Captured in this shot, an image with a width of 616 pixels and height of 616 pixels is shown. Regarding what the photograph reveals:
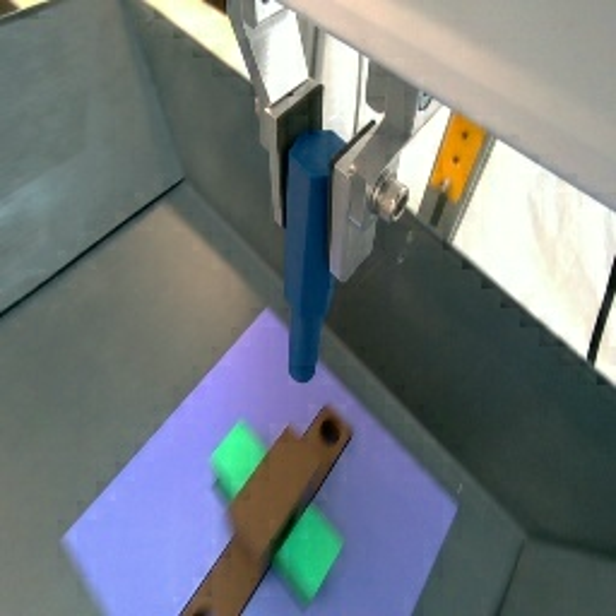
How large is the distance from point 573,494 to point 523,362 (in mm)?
100

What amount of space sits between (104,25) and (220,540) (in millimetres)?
494

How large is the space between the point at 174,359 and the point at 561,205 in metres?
0.424

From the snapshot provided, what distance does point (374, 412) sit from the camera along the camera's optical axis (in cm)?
41.4

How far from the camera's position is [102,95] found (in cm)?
48.3

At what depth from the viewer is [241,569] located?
280mm

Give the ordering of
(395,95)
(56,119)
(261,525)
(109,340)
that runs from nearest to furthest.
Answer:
(395,95), (261,525), (109,340), (56,119)

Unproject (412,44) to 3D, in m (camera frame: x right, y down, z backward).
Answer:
(0.021, -0.038, -0.071)

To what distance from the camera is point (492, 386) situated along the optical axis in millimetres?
347

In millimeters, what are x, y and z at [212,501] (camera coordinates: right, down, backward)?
(-73, 120, -309)

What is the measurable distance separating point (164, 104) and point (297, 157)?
18.31 inches

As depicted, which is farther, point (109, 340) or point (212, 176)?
point (212, 176)

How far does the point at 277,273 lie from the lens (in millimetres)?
482

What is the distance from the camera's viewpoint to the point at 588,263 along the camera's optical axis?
1.195 feet

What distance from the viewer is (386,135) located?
114 millimetres

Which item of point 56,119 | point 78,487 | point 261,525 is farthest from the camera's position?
point 56,119

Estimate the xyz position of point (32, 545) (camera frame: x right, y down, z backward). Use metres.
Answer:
(-0.239, 0.158, -0.331)

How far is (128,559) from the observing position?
286 mm

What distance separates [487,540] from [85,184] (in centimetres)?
55.1

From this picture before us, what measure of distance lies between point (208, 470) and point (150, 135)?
36.9cm

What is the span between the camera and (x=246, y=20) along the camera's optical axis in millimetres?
116

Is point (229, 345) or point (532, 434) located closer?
point (532, 434)
